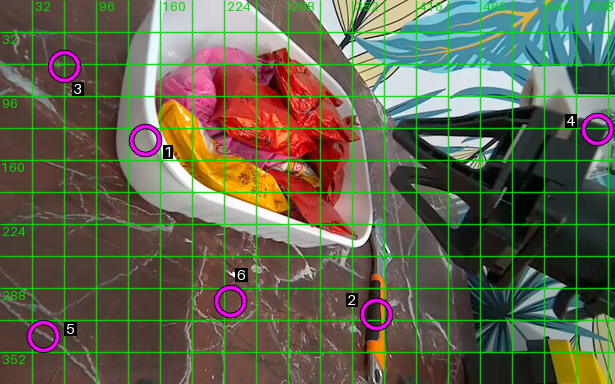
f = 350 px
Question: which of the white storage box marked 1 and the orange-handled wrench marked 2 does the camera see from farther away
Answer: the orange-handled wrench

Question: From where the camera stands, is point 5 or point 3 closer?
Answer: point 5

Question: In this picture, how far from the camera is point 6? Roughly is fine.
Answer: about 11 inches

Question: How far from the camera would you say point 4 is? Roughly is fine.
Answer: about 8 inches

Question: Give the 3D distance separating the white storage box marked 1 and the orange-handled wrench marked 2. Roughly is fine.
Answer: about 13 inches

